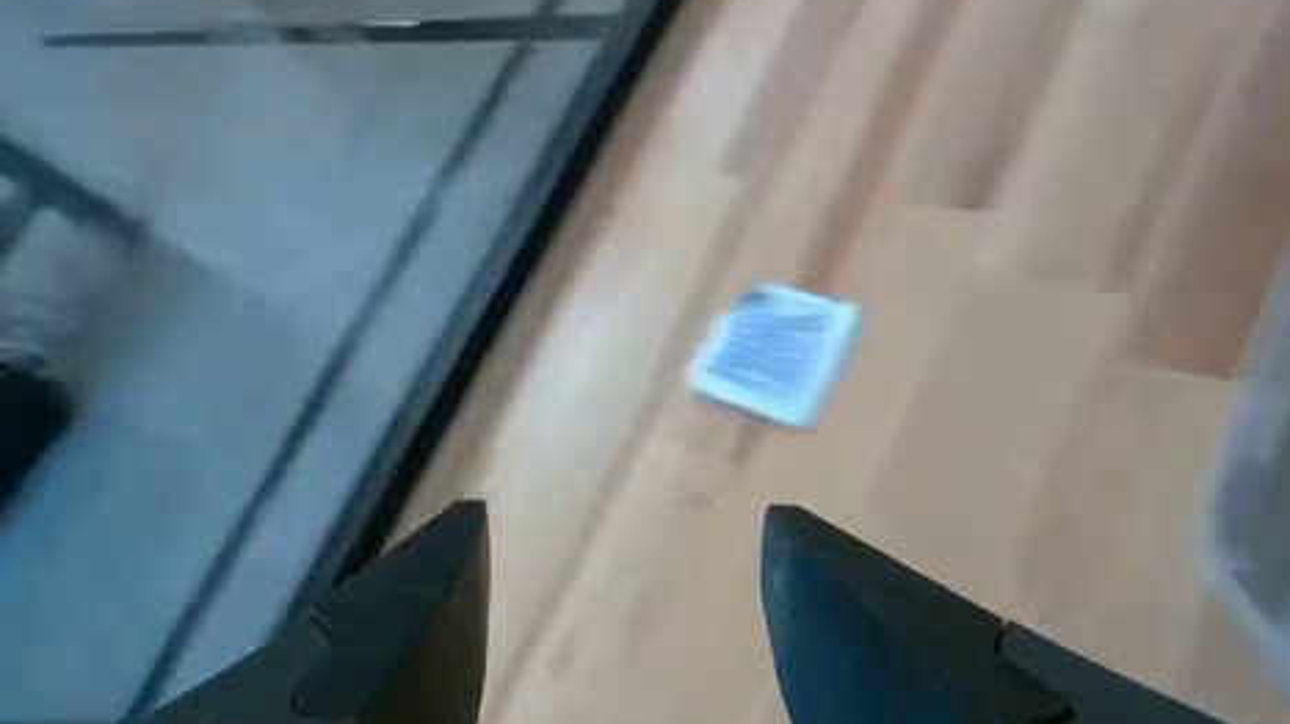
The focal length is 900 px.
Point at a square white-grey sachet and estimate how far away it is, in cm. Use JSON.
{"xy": [777, 355], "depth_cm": 32.4}
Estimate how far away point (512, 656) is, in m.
0.331
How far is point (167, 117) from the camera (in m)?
3.200
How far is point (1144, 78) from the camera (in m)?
0.294
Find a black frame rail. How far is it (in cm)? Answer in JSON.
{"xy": [534, 233], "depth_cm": 41.4}
